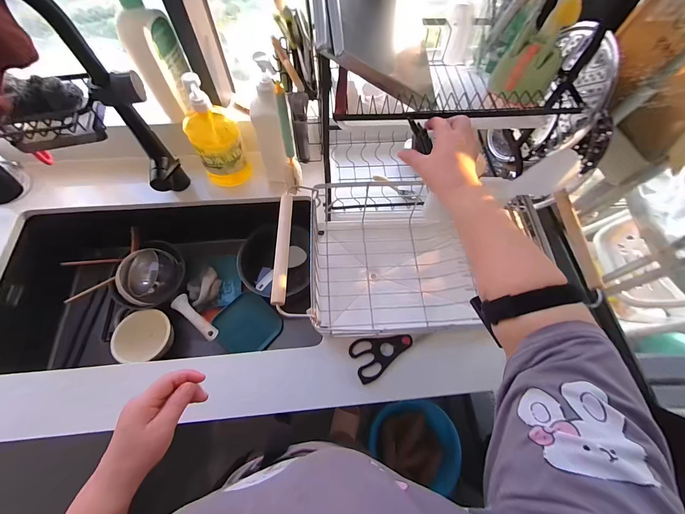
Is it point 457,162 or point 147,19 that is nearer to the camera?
point 457,162

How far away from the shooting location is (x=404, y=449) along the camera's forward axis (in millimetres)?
1100

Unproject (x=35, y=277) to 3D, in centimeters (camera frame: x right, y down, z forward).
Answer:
(-73.7, 4.9, 70.1)

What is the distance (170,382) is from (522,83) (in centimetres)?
66.5

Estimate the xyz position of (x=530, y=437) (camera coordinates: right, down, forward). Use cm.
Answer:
(14.4, 13.8, 22.3)

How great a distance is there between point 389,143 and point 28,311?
37.97 inches

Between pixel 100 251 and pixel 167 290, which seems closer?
pixel 167 290

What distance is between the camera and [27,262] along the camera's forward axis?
2.232 feet

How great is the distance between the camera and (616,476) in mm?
181

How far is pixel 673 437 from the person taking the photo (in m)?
0.455

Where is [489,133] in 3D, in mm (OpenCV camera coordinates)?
(362, -304, 719)

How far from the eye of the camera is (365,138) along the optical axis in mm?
754

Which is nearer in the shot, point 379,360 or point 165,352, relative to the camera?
point 379,360

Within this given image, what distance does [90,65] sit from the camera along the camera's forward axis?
0.455 meters

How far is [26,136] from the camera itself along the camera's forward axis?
0.501m

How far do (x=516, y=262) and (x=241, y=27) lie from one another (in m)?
0.739

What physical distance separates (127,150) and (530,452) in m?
1.212

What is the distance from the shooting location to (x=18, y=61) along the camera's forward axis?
1.203 ft

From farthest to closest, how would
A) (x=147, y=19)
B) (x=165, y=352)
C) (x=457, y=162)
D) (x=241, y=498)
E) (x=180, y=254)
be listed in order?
(x=180, y=254) > (x=165, y=352) > (x=147, y=19) > (x=457, y=162) > (x=241, y=498)

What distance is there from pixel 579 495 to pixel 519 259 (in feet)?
0.662

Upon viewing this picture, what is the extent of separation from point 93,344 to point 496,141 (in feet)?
3.750

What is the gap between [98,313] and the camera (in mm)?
786

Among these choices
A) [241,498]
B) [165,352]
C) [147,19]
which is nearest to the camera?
[241,498]
